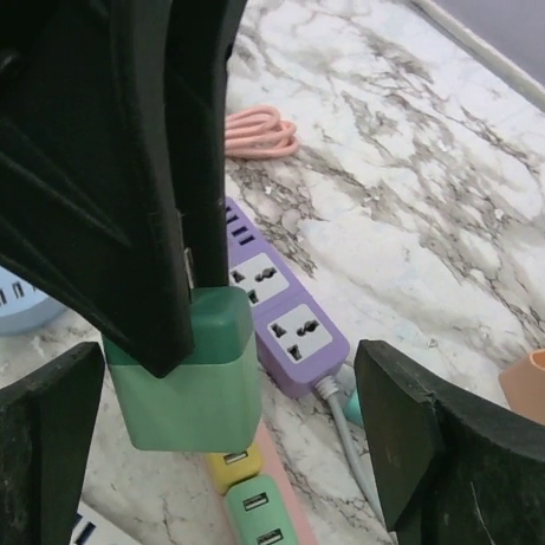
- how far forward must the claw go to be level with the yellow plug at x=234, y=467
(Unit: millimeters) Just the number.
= 14
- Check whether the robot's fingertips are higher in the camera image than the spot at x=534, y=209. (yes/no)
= no
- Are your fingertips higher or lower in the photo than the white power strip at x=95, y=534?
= higher
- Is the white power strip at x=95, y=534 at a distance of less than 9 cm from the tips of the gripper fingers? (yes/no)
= no
